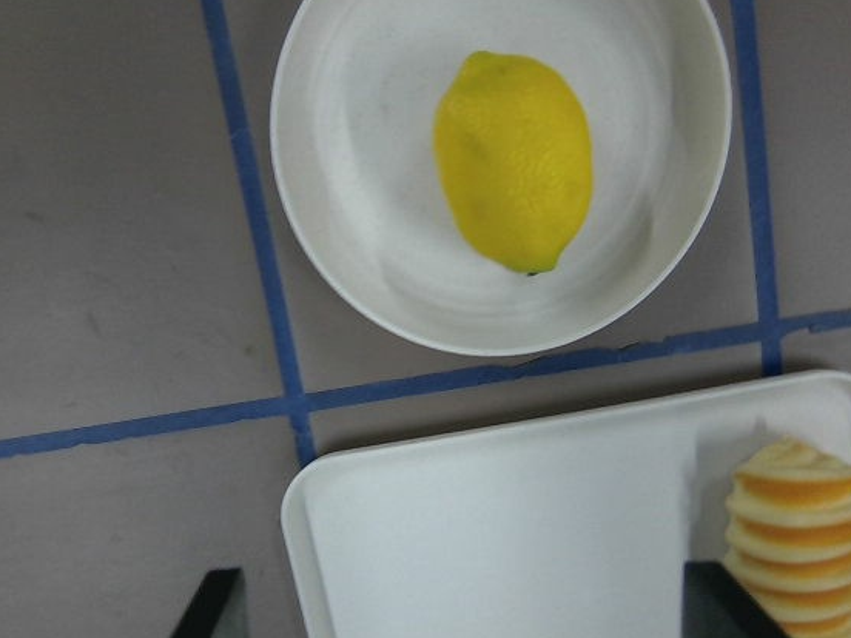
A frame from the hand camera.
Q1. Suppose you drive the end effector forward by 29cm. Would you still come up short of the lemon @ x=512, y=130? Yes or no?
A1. no

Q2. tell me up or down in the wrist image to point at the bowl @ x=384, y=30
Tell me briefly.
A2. Looks like up.

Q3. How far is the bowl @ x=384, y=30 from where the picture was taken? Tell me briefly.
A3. I'd say 32.2cm.

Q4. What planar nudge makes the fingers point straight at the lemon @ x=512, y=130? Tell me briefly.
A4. Shift it 2.8cm to the right and 11.8cm up.

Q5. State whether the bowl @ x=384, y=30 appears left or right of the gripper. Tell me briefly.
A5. Looks like left.

